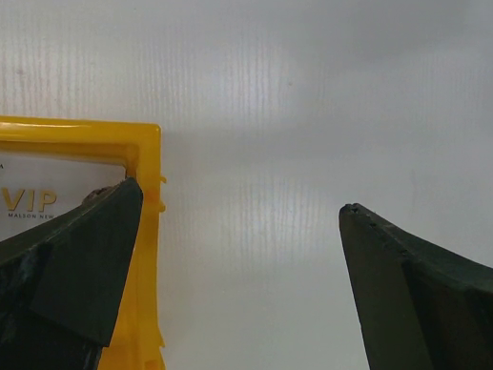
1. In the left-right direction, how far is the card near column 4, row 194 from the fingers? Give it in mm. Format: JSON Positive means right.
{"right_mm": -130}
